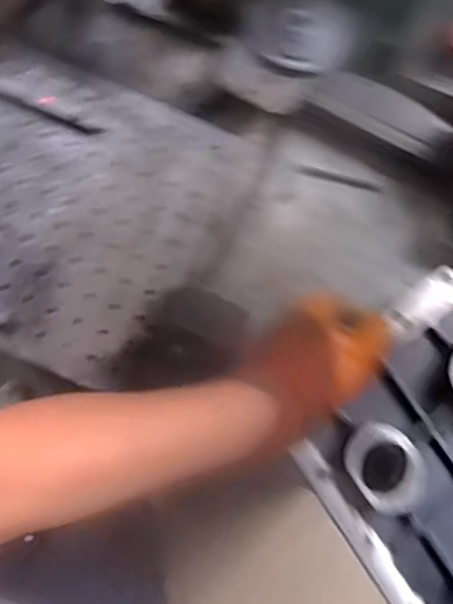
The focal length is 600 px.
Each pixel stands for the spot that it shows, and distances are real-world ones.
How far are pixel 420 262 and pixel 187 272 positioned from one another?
204mm

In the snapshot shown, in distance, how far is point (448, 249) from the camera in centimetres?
55.9

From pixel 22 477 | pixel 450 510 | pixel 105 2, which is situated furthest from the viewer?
pixel 105 2

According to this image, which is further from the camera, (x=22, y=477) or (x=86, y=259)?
(x=86, y=259)

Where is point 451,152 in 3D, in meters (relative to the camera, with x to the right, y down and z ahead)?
(0.192, -0.132, 0.545)

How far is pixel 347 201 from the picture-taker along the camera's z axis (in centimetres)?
55.4

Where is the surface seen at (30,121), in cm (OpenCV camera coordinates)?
(-18.5, -17.1, 53.5)

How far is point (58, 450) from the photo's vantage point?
1.064 ft

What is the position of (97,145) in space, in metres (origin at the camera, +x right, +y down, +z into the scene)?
(-0.122, -0.148, 0.543)

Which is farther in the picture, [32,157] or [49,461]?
[32,157]

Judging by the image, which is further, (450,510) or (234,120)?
(234,120)

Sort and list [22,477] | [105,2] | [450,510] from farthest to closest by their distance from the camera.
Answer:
[105,2], [450,510], [22,477]

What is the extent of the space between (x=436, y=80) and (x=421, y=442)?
307 millimetres

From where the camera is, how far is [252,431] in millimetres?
388

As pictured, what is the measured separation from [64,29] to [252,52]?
0.598ft

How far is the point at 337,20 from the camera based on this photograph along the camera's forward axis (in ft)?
1.848

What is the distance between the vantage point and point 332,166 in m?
0.554

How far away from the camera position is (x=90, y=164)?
1.774ft

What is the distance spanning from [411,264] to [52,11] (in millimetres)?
413

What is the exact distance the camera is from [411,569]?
48.5cm

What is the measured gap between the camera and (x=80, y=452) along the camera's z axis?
33.2 centimetres

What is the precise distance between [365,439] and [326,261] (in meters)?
0.161

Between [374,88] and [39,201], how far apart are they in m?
0.321
